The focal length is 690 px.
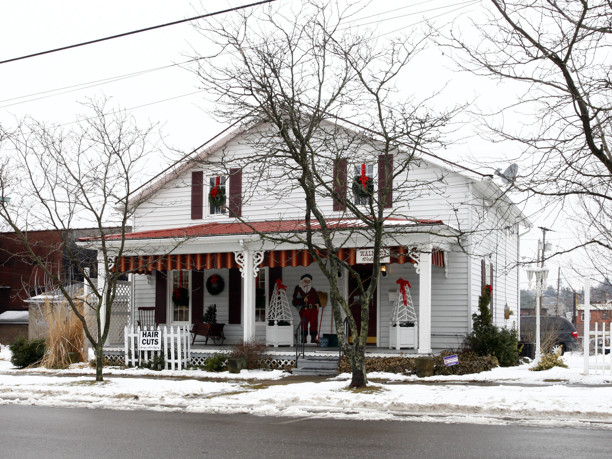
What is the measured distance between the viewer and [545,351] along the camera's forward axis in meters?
19.7

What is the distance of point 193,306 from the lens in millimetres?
20107

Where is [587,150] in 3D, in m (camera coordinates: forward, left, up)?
(10.12, -4.15, 1.16)

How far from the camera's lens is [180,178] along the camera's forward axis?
20479 millimetres

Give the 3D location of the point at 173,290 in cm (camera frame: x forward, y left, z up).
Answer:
(2015, 388, -178)

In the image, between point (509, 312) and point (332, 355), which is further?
point (509, 312)

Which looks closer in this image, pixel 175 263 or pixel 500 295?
pixel 175 263

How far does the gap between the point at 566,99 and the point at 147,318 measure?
14.4 m

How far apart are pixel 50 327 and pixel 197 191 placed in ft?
18.0

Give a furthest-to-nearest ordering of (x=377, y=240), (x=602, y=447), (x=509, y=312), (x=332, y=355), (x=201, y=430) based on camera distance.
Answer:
(x=509, y=312)
(x=332, y=355)
(x=377, y=240)
(x=201, y=430)
(x=602, y=447)

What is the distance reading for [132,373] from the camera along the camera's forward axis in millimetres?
16101

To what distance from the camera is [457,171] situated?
1708 cm

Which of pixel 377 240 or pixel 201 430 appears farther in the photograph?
pixel 377 240

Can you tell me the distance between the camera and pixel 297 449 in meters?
7.11

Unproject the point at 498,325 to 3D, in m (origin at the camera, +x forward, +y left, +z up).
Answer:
(20.86, -5.84, -2.91)

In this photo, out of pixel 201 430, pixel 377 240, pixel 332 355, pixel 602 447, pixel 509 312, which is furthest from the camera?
pixel 509 312

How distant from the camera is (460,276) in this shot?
17.3 m

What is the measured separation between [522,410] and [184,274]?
1271 centimetres

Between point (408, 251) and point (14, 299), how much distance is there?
23601 mm

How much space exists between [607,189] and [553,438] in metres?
5.50

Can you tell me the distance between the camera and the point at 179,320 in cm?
2027

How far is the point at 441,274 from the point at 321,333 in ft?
12.0

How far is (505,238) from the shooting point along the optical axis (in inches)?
834
